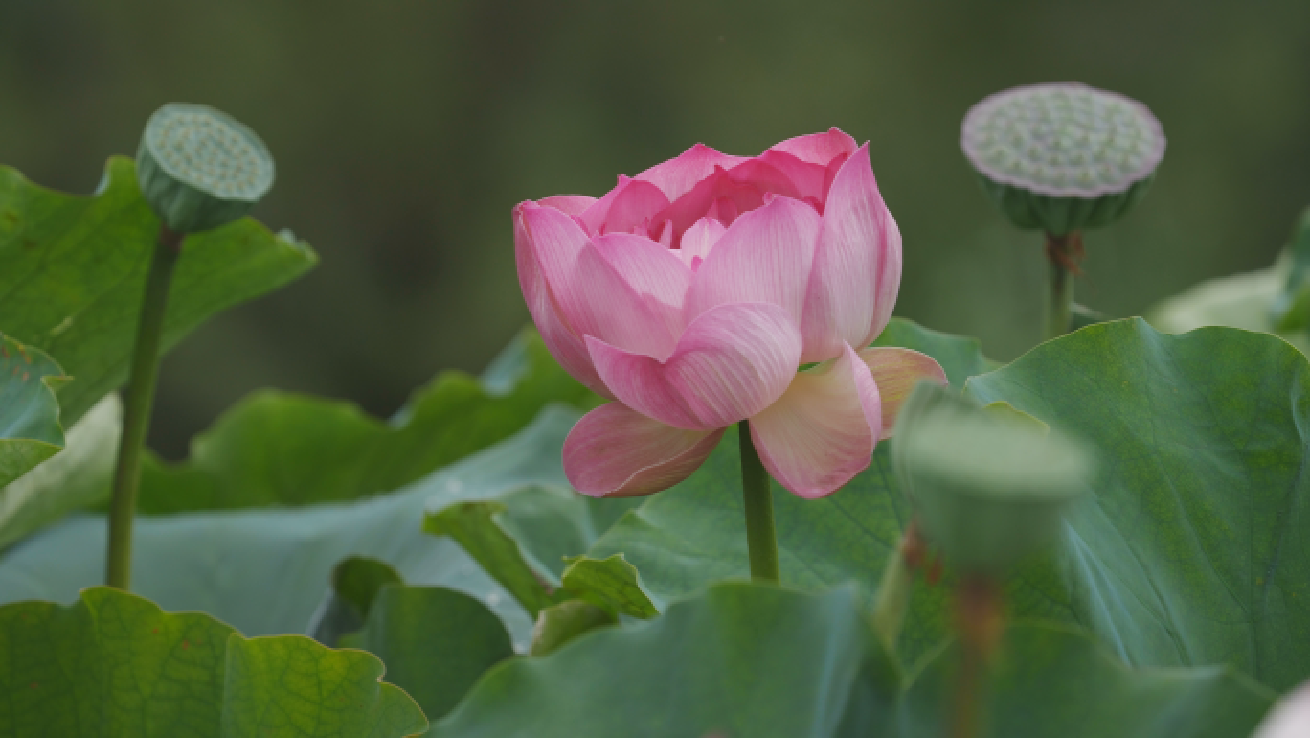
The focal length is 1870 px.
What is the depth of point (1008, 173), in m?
1.074
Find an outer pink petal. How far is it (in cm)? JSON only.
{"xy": [851, 265], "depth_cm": 84.7}
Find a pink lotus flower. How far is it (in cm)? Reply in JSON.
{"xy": [724, 313], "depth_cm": 81.7}
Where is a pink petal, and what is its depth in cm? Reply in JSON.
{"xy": [707, 369], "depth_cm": 82.6}
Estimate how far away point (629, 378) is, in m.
0.841
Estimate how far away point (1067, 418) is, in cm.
98.3
